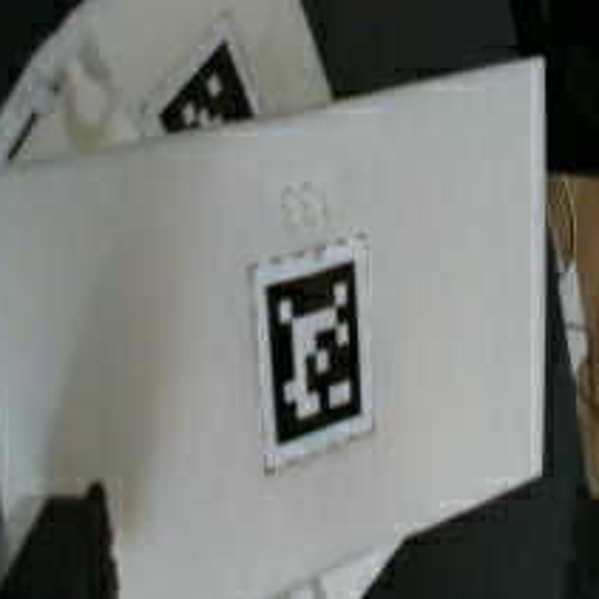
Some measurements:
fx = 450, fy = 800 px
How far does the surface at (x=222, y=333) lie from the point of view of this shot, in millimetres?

87

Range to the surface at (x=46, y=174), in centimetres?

7.5

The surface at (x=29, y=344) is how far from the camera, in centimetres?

7.7

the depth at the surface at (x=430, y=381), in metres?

0.103

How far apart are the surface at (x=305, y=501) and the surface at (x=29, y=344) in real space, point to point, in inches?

2.1

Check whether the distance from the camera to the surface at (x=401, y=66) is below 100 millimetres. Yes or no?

no

